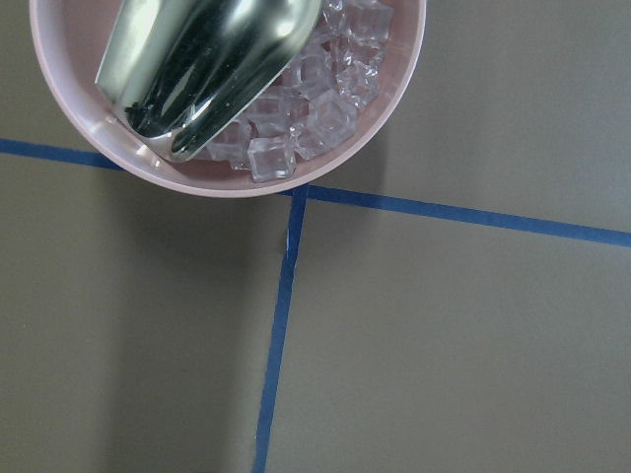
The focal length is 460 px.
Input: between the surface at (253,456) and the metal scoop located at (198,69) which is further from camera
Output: The surface at (253,456).
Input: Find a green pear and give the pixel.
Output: Can't see any green pear.
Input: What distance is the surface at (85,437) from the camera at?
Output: Roughly 0.327 m.
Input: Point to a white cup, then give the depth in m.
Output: White cup not visible.
